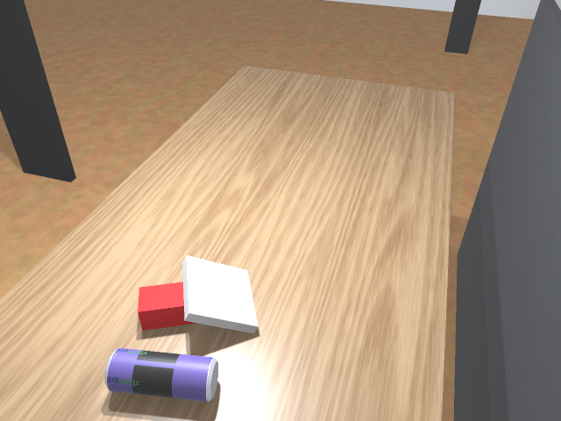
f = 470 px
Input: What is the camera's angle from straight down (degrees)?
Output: 53
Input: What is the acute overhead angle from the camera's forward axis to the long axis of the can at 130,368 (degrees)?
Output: 85
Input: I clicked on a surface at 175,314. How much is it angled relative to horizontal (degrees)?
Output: 90
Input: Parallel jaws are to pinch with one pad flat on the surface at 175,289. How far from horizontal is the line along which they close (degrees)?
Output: 90
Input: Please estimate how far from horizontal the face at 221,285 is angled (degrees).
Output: 27
